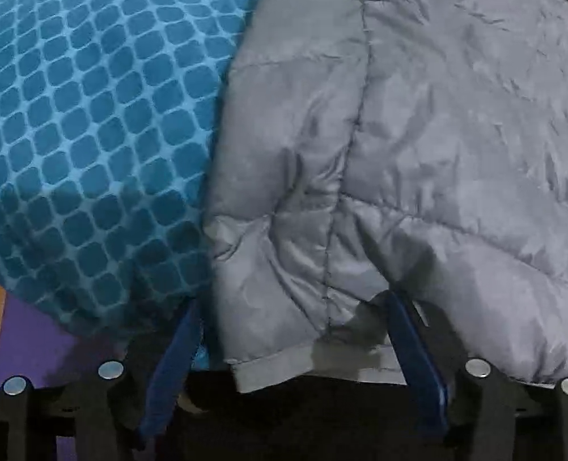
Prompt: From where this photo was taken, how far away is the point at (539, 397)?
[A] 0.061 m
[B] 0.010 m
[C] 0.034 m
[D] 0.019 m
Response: [A]

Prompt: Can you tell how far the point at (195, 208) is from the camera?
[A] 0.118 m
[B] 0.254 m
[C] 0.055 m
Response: [A]

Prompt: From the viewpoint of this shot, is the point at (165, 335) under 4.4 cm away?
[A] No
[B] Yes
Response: [A]

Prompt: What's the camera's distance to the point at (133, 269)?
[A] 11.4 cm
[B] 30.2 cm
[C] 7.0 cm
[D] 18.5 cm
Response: [A]

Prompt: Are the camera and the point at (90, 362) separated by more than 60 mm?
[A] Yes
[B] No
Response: [A]

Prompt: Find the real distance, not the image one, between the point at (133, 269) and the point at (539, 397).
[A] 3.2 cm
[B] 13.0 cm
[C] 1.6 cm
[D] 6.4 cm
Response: [B]

